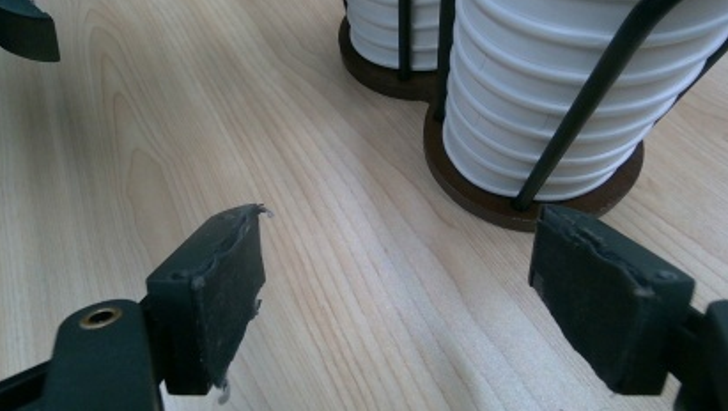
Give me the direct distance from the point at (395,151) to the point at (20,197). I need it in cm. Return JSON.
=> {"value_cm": 22.2}
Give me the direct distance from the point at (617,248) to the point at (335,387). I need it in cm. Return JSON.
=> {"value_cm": 12.3}
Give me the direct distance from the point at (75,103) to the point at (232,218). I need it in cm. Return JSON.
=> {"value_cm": 25.3}
